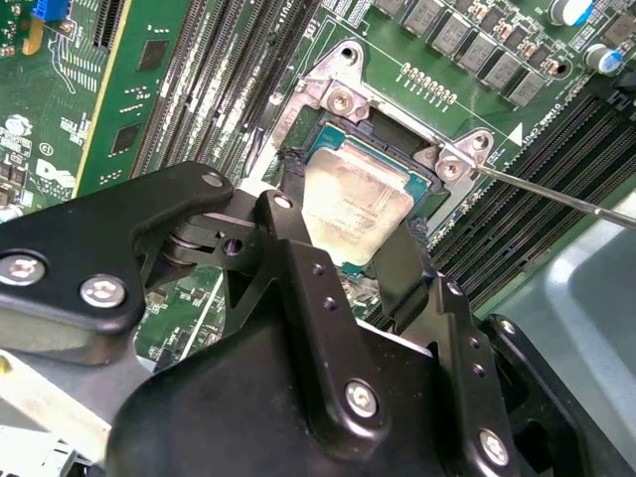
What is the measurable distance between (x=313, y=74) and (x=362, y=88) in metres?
0.02

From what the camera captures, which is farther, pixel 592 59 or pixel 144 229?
pixel 592 59

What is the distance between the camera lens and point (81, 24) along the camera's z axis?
126mm

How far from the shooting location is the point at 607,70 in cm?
11.9

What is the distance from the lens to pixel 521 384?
9.9 centimetres

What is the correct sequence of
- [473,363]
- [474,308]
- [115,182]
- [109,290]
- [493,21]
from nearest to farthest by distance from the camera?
[109,290]
[473,363]
[493,21]
[115,182]
[474,308]

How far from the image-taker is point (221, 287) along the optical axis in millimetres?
187

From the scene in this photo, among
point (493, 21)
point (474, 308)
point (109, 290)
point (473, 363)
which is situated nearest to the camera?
point (109, 290)

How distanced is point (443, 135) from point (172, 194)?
0.10m

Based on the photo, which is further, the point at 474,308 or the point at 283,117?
the point at 474,308

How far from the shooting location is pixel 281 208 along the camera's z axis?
0.356ft

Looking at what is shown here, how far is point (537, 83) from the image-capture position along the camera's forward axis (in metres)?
0.12

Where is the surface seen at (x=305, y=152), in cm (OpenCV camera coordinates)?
(-0.4, -3.0, 14.3)

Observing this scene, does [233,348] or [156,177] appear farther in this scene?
[156,177]

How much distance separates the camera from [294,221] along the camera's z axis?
10.6cm

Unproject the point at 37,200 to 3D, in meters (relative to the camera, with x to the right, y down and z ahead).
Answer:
(-0.117, -0.015, 0.164)

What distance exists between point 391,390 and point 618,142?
126mm

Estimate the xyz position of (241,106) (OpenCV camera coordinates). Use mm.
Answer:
(-26, -45, 136)

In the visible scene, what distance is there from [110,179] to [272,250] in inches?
3.05

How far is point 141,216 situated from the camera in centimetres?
8.0

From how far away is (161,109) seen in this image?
136 mm

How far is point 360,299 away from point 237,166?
0.268ft
